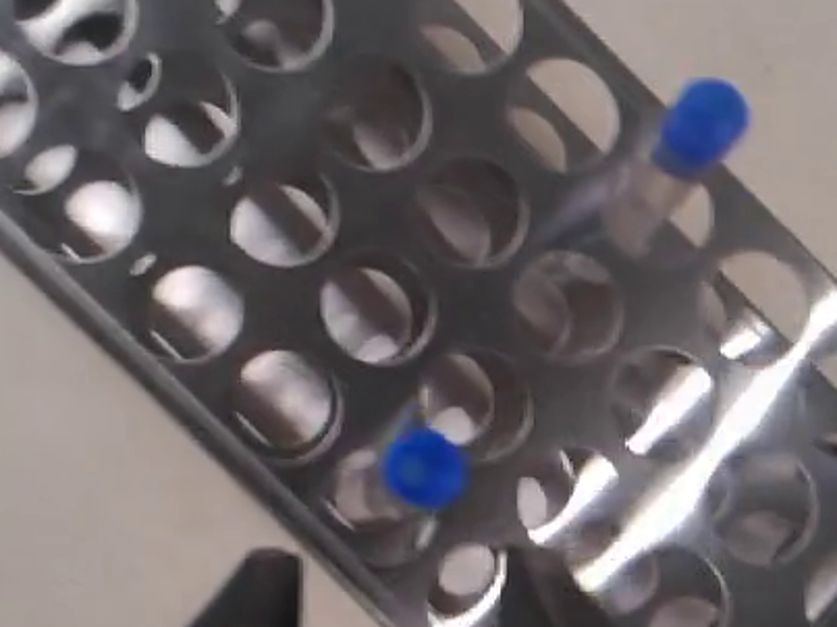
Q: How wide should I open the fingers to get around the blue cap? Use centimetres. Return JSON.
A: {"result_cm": 1.4}
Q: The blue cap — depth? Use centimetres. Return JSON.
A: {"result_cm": 15.7}
